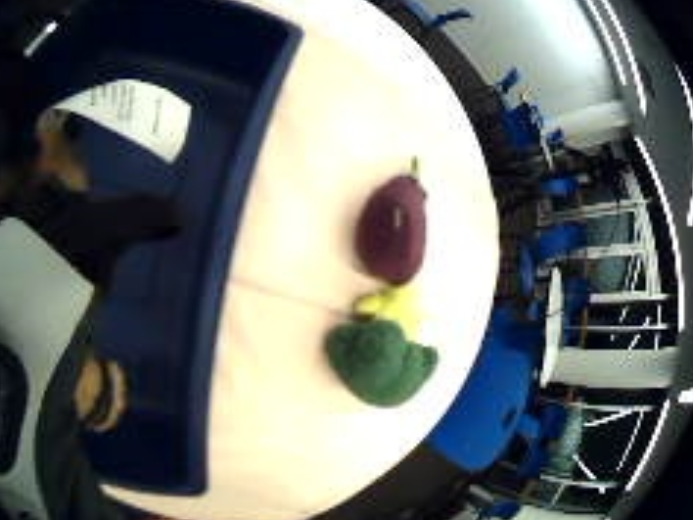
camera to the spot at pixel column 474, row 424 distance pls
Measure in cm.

57.2 centimetres

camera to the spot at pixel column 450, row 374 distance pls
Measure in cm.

41.4 centimetres

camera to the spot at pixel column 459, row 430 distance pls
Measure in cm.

58.1 centimetres

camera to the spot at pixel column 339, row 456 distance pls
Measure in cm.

25.0 centimetres

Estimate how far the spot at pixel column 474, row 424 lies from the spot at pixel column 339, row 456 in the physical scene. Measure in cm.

61.2 centimetres

